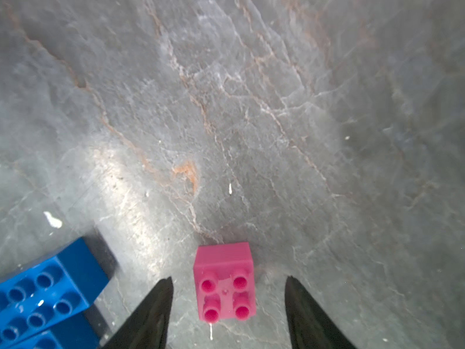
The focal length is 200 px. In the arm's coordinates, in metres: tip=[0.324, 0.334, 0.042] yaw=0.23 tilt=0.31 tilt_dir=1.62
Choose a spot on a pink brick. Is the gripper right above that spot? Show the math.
Pink brick: at (223, 265)
Going straight down, the gripper lands at: (230, 278)
Error right in the image ≈ -0.004 m
Error up in the image ≈ 0.005 m
Image right, in the arm's axes = (cos(yaw), sin(yaw)) = (cos(0.23), sin(0.23)) = (0.974, 0.228)
Image up, in the arm's axes = (-sin(yaw), cos(yaw)) = (-0.228, 0.974)
Move = error right × image right + error up × image up = -0.004 × (0.974, 0.228) + 0.005 × (-0.228, 0.974) = (-0.005, 0.004) m
New position = tip + move = (0.324, 0.334) + (-0.005, 0.004) = (0.319, 0.338) m
Distance to move = √((-0.005)² + 0.004²) = 0.006 m
Lined up (within 0.02 m)? 0.006 < 0.02, so yes
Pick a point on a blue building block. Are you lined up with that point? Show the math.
Blue building block: at (51, 291)
Going straight down, the gripper lands at: (230, 278)
Error right in the image ≈ -0.093 m
Error up in the image ≈ -0.008 m
Image right, in the arm's axes = (cos(yaw), sin(yaw)) = (cos(0.23), sin(0.23)) = (0.974, 0.228)
Image up, in the arm's axes = (-sin(yaw), cos(yaw)) = (-0.228, 0.974)
Move = error right × image right + error up × image up = -0.093 × (0.974, 0.228) + (-0.008) × (-0.228, 0.974) = (-0.089, -0.029) m
New position = tip + move = (0.324, 0.334) + (-0.089, -0.029) = (0.235, 0.305) m
Distance to move = √((-0.089)² + (-0.029)²) = 0.094 m
Lined up (within 0.02 m)? 0.094 ≥ 0.02, so no
